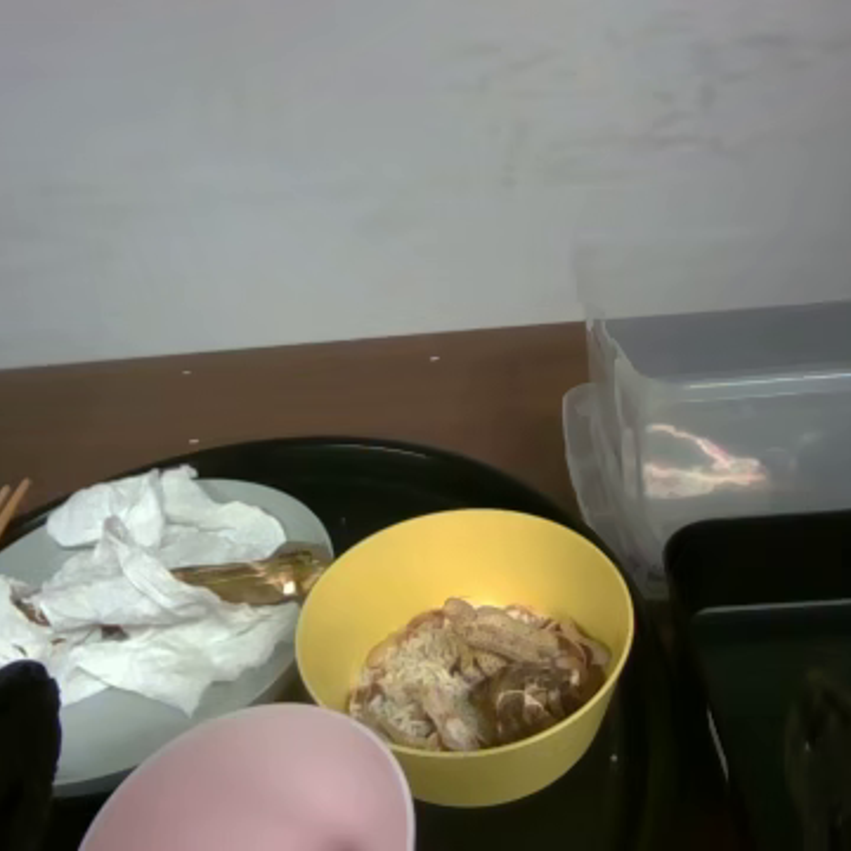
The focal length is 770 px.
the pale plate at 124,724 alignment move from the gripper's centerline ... 12 cm left, 17 cm down
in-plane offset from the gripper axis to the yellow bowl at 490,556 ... 3 cm right, 11 cm down
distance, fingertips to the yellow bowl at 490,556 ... 23 cm
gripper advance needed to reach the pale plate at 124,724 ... 16 cm
